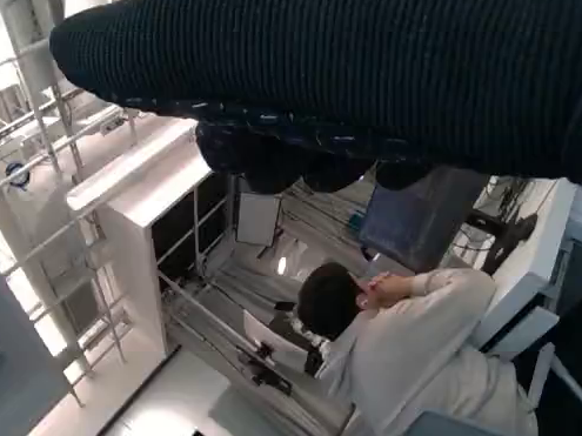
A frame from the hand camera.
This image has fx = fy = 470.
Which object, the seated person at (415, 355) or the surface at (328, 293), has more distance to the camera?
the surface at (328, 293)
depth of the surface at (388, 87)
6.6 centimetres
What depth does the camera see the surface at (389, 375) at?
111.9 centimetres
